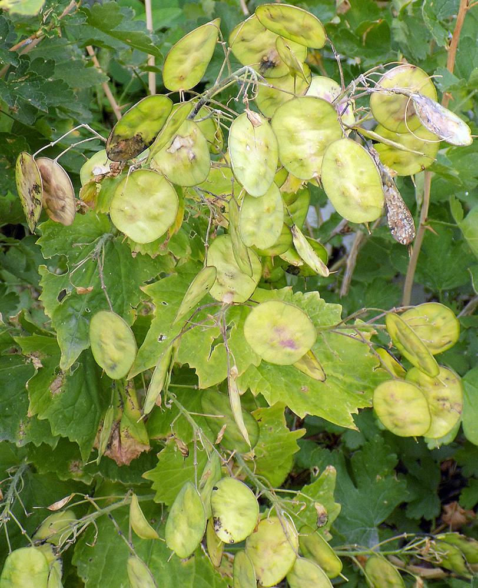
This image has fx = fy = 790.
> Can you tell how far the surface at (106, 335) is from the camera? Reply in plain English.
Depth: 453 mm.
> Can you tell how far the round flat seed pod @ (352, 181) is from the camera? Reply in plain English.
Depth: 390 mm.
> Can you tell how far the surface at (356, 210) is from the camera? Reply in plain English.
Depth: 394 mm.
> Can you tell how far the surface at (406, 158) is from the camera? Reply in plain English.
Depth: 452 mm.
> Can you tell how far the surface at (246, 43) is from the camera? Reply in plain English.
Depth: 442 mm.
